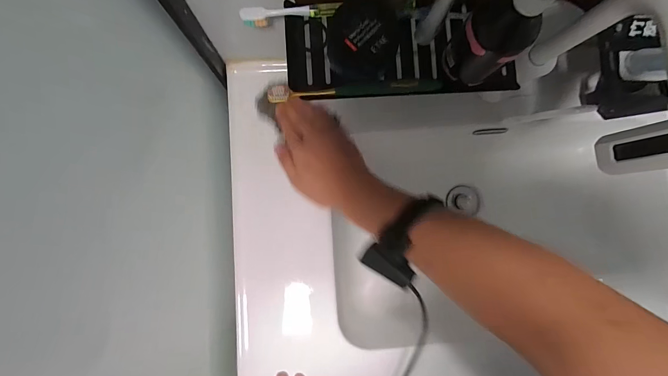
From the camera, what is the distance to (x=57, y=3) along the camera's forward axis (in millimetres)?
302

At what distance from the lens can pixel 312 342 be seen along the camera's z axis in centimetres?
46.0

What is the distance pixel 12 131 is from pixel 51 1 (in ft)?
0.410

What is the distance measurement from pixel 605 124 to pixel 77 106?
0.708m

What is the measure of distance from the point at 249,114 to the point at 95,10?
7.95 inches

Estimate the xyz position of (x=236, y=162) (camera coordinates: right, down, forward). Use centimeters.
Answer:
(-14.2, -3.7, 47.0)

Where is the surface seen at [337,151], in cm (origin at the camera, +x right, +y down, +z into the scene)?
(0.5, -4.8, 42.8)

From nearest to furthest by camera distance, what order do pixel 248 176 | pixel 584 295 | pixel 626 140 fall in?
pixel 584 295 → pixel 626 140 → pixel 248 176

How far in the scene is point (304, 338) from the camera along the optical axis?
1.510 ft

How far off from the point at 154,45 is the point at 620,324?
0.520 meters

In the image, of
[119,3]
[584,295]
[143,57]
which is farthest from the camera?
[143,57]

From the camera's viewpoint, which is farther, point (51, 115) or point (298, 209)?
point (298, 209)

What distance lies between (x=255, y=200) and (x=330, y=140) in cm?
14.2

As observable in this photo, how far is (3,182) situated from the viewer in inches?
11.51

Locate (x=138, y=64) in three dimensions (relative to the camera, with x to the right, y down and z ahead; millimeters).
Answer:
(-237, -150, 390)

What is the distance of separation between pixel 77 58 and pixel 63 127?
7.3 centimetres

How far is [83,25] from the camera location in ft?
1.080

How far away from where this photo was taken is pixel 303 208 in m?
0.472

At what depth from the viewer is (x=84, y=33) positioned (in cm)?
33.3

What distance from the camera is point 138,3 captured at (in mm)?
360

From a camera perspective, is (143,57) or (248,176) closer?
(143,57)

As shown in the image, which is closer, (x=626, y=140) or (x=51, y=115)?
(x=626, y=140)

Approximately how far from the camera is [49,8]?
29.8 cm
